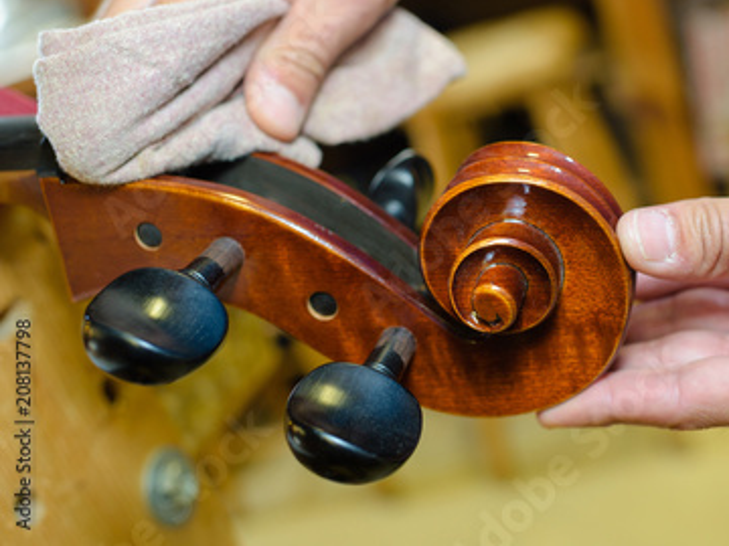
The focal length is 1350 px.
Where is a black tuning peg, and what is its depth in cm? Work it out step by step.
Pixel: (160, 318)
Edges: (94, 362), (241, 261)
Size in the image = √((241 − 94)² + (362 − 261)²) = 178 px
Actual size ≈ 5.1 cm
Distance from the camera = focal length × actual size / size in the image = 1350 × 5.1 / 178 = 38.7 cm
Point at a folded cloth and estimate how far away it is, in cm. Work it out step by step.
Pixel: (197, 87)
Edges: (39, 100), (460, 67)
Size in the image = √((460 − 39)² + (100 − 67)²) = 422 px
Actual size ≈ 13.8 cm
Distance from the camera = focal length × actual size / size in the image = 1350 × 13.8 / 422 = 44.1 cm
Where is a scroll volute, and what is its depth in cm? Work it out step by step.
Pixel: (525, 245)
Edges: (438, 201), (630, 298)
Size in the image = √((630 − 438)² + (298 − 201)²) = 215 px
Actual size ≈ 6.4 cm
Distance from the camera = focal length × actual size / size in the image = 1350 × 6.4 / 215 = 40.2 cm
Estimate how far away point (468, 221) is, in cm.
40.6
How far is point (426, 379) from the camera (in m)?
0.446
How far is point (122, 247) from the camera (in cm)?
44.7
